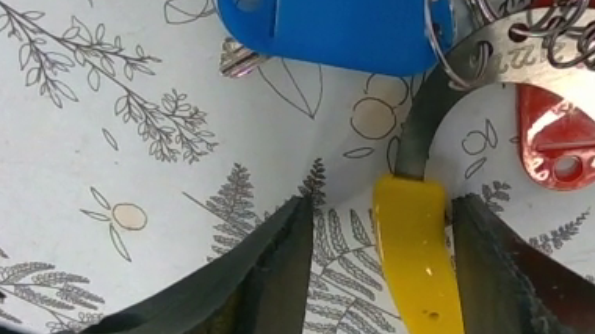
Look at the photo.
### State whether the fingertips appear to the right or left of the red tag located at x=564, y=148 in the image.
left

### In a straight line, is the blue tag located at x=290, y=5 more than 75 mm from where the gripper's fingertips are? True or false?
false

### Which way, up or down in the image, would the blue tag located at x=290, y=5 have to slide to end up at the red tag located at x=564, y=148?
down

